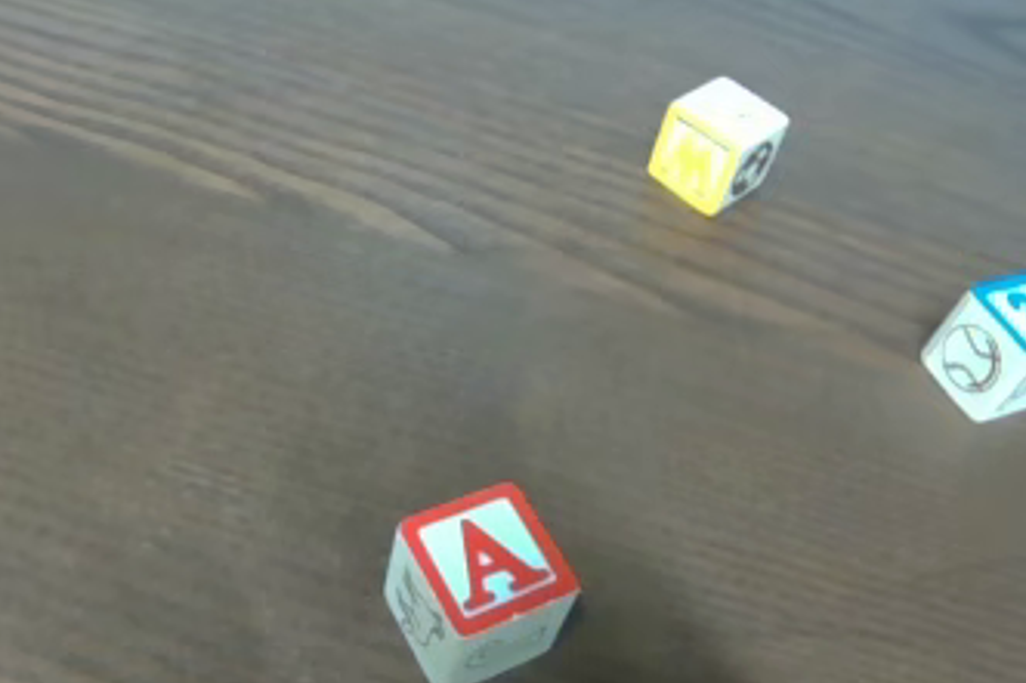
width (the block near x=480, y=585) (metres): 0.038
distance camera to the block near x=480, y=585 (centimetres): 20.6
